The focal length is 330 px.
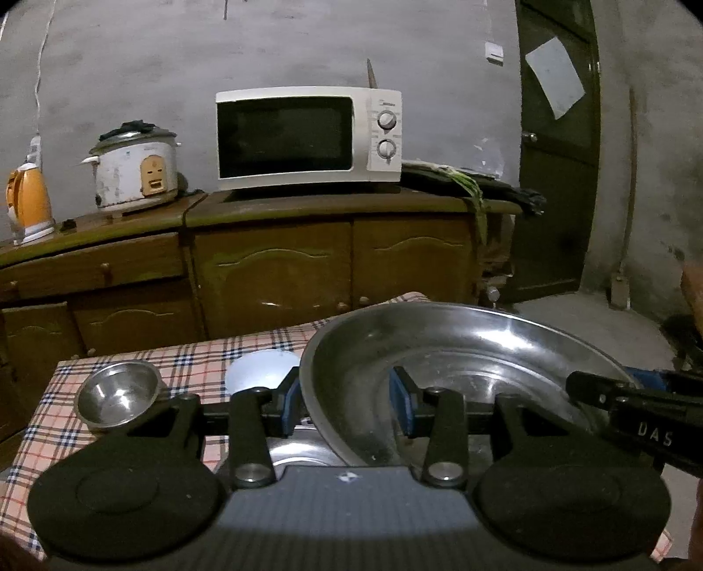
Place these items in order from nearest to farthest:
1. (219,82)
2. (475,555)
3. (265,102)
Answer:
(475,555) < (265,102) < (219,82)

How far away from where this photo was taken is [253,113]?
65.6cm

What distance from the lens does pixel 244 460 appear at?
63mm

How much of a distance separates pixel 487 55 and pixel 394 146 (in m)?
0.927

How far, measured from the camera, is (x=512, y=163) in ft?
4.365

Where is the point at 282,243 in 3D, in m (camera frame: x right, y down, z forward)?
(-0.154, -0.128, 0.736)

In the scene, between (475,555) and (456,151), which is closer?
(475,555)

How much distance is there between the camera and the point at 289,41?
0.908 m

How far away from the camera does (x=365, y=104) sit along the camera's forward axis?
704mm

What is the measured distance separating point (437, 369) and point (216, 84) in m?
1.201

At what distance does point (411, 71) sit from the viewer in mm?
1057

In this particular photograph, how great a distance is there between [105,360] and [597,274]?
2.690m

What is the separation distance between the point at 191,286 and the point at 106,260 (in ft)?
0.747

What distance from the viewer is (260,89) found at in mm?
632

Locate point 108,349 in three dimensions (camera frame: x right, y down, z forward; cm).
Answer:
(-66.4, 13.6, 71.4)

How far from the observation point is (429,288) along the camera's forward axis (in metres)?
0.885

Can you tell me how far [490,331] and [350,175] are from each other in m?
0.650

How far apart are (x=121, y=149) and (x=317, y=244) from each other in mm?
604

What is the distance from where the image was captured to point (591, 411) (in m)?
0.160

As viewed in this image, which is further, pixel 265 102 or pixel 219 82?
pixel 219 82

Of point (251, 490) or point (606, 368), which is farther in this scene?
point (606, 368)

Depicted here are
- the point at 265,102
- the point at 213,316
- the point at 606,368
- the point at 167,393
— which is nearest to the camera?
the point at 606,368

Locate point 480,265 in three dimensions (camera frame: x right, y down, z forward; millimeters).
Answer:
(384, -102, 907)
